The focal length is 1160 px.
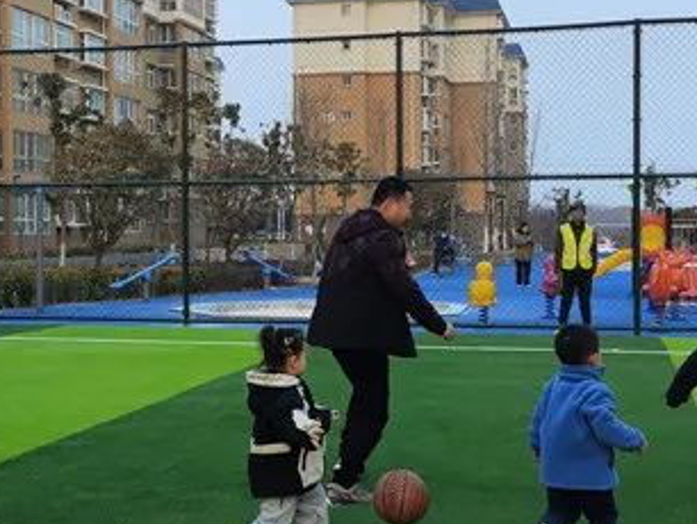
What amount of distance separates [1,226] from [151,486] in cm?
3793

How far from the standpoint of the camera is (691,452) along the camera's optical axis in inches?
319

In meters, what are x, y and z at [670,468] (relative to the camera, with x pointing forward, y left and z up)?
(7.61, -2.08, -1.33)

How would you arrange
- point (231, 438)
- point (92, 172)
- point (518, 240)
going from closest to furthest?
1. point (231, 438)
2. point (518, 240)
3. point (92, 172)

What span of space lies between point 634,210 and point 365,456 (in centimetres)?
974

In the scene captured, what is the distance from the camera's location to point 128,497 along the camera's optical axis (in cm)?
674

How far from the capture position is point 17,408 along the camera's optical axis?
32.5 feet

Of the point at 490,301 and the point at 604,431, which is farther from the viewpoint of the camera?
the point at 490,301

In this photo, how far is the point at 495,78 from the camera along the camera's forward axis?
94.5 feet

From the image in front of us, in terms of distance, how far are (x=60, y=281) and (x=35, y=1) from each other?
34.5m

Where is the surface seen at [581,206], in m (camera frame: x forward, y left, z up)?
(16.66, -3.31, 0.80)

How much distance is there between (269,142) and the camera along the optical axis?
35.6 m

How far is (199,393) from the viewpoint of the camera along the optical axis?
10.8m

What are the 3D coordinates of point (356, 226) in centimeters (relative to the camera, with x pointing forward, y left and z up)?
(687, -4, 21)

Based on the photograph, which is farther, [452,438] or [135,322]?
[135,322]

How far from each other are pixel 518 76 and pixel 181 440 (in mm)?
18707

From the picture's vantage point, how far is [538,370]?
489 inches

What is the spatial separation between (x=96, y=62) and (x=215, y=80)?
33.2 metres

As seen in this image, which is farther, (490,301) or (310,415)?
(490,301)

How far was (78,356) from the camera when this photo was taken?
13.6 metres

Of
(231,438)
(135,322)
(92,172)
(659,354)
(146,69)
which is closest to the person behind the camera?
(231,438)

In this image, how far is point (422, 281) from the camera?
34728 mm

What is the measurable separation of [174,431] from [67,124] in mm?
34749
